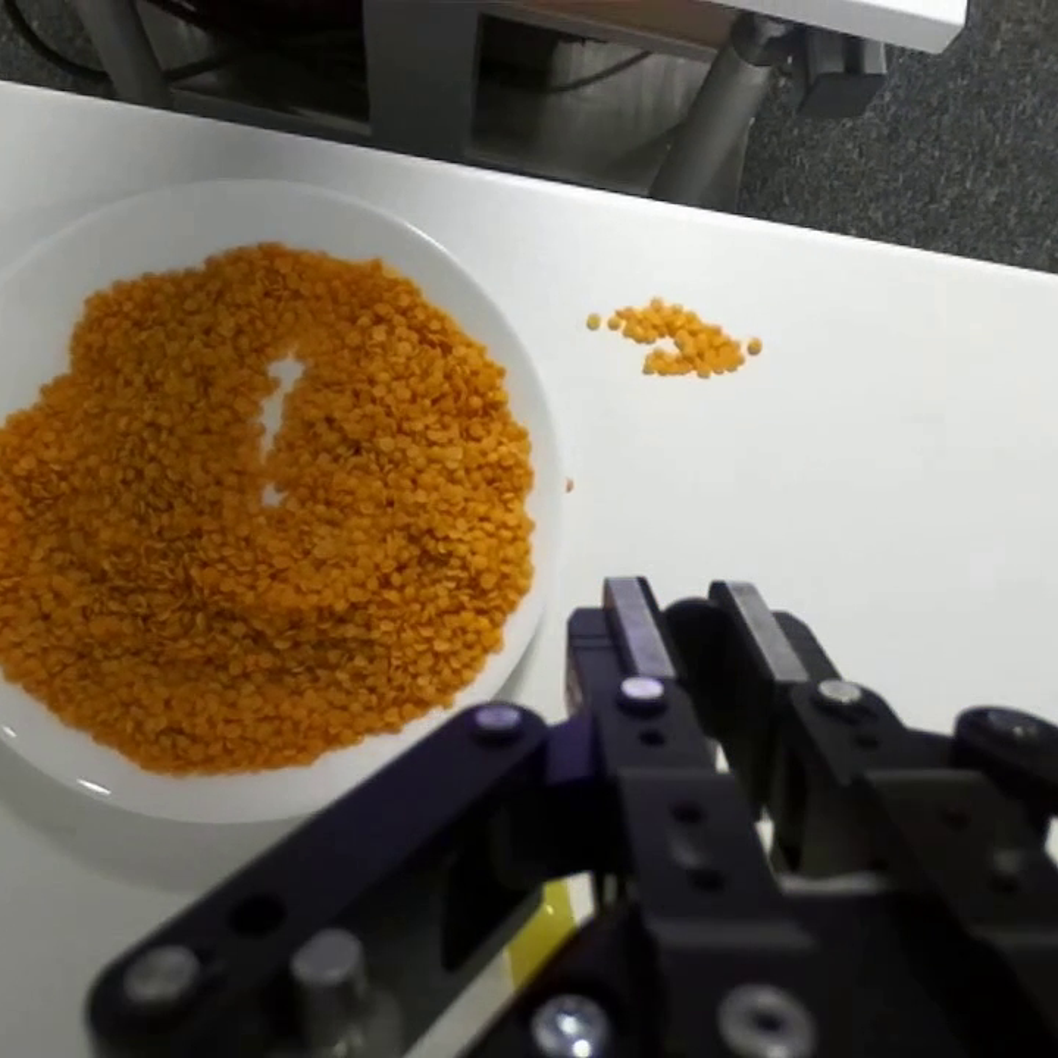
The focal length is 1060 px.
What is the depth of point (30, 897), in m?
0.293
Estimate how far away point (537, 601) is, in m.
0.288
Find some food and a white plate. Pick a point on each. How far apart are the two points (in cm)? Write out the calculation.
Food: at (235, 629), depth: about 28.8 cm
White plate: at (156, 232), depth: about 31.1 cm
Offset across the image: about 11.8 cm
Depth offset = 31.1 - 28.8 = 2.3 cm
Straight-line distance = sqrt(offset across the image^2 + depth offset^2) = sqrt(11.8^2 + 2.3^2) = 12.0 cm
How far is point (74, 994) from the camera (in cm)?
28.9
